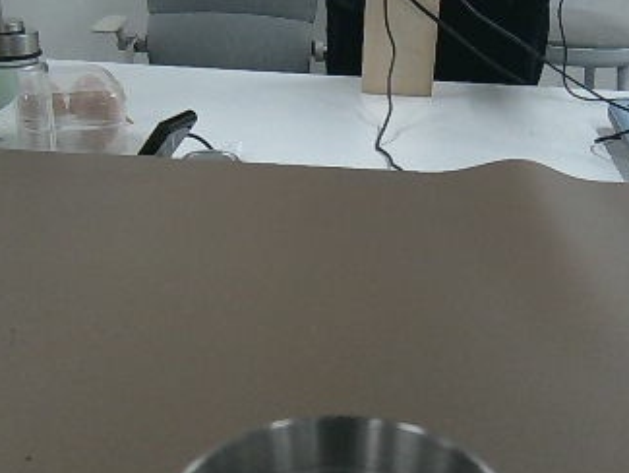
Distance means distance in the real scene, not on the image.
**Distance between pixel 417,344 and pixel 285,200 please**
176mm

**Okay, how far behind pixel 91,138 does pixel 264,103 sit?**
221mm

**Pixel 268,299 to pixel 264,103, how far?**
733mm

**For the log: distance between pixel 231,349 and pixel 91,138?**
576mm

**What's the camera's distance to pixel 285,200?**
540mm

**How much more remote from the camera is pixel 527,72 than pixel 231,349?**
1123mm

